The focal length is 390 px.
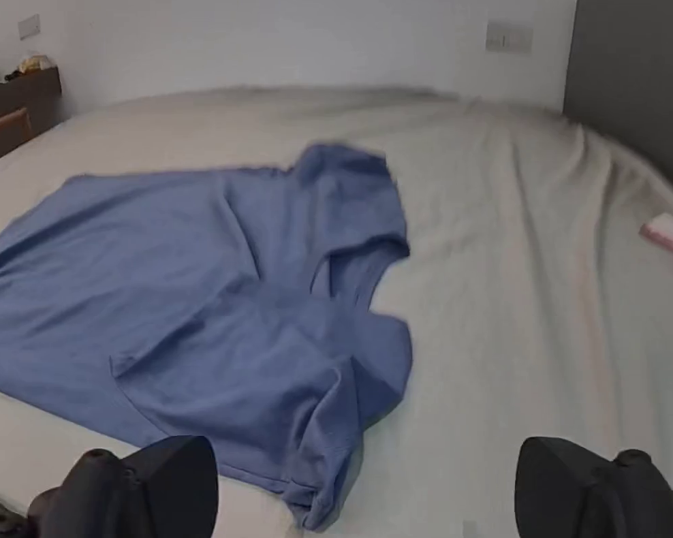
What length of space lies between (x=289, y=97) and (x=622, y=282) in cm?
113.3

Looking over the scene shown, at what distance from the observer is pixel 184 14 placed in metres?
1.26

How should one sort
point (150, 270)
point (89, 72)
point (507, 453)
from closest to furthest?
point (507, 453), point (150, 270), point (89, 72)

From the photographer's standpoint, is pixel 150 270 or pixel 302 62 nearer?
pixel 150 270

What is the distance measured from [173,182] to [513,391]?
1.952ft

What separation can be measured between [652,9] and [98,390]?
1.28 m

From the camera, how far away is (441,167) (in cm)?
66.3

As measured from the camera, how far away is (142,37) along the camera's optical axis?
1320 millimetres

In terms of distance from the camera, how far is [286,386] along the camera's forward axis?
26.6 cm

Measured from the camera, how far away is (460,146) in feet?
2.52

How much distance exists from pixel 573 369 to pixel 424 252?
0.21 m

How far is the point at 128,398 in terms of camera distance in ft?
0.87

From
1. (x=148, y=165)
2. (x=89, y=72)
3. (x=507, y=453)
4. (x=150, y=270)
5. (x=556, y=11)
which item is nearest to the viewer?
(x=507, y=453)

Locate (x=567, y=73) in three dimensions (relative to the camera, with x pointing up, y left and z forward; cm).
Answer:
(75.5, -86.2, 117.3)

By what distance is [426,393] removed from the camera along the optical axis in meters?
0.28

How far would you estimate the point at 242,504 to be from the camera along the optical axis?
21.1cm

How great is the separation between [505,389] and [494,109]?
115.1 cm

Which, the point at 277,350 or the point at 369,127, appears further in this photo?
the point at 369,127

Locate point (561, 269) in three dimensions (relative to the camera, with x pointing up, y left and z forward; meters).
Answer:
(0.000, -0.265, 0.405)

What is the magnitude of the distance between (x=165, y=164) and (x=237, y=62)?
88.9 centimetres

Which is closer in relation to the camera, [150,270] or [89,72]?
[150,270]

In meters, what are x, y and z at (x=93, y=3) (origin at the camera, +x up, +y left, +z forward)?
(1.159, 1.095, 1.224)

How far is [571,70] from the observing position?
1127 millimetres
